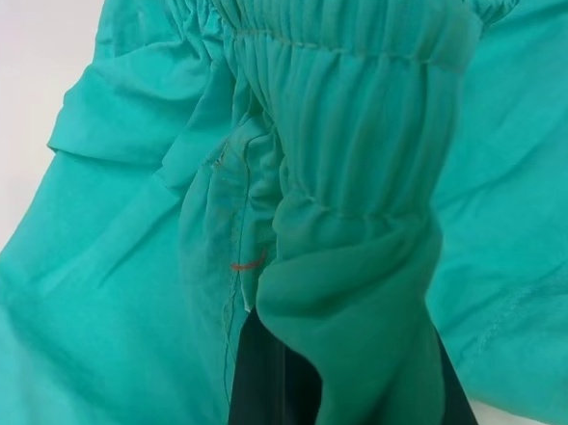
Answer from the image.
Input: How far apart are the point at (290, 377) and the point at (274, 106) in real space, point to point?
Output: about 4.6 cm
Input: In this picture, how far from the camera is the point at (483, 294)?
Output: about 14.4 cm
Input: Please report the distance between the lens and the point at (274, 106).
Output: about 6.8 cm
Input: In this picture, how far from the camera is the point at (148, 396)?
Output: about 13.8 cm
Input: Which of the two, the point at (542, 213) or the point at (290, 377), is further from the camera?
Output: the point at (542, 213)
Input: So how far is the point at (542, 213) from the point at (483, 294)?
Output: about 3.8 cm
